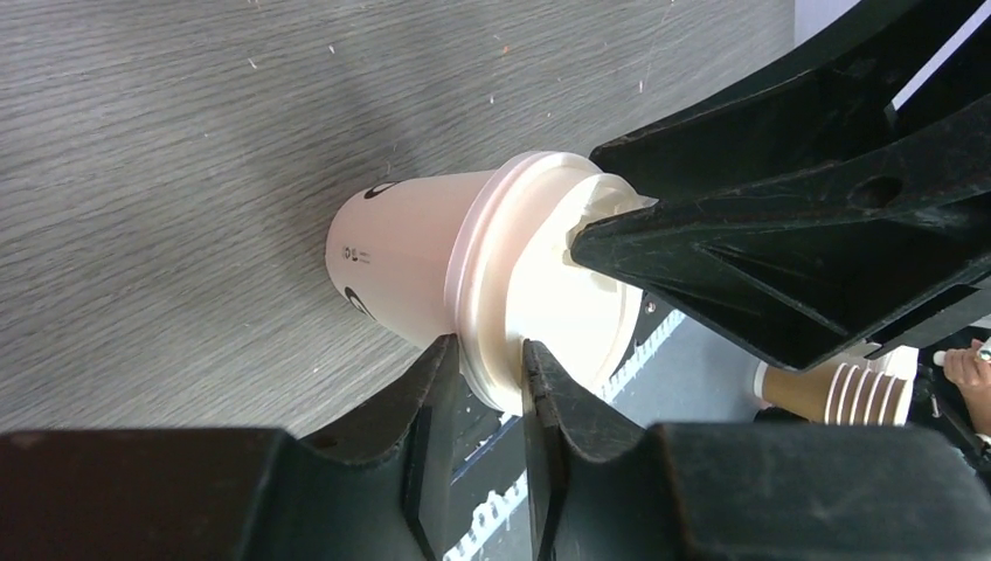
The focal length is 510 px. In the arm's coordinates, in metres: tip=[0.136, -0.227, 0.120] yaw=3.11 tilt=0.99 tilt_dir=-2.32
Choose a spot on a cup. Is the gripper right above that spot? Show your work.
Cup: at (449, 260)
Spot straight below the gripper: (409, 320)
Error right in the image ≈ -0.005 m, after correcting for the viewing angle (in raw pixels, the point is right of the landing spot)
Error up in the image ≈ 0.025 m
Image right, in the arm's axes = (cos(yaw), sin(yaw)) = (cos(3.11), sin(3.11)) = (-1.000, 0.032)
Image up, in the arm's axes = (-sin(yaw), cos(yaw)) = (-0.032, -1.000)
Move = error right × image right + error up × image up = -0.005 × (-1.000, 0.032) + 0.025 × (-0.032, -1.000) = (0.004, -0.025) m
Target = tip + move = (0.136, -0.227) + (0.004, -0.025) = (0.140, -0.252) m
Length of the move = √(0.004² + (-0.025)²) = 0.025 m
Lined up (within 0.02 m)? 0.025 ≥ 0.02, so no
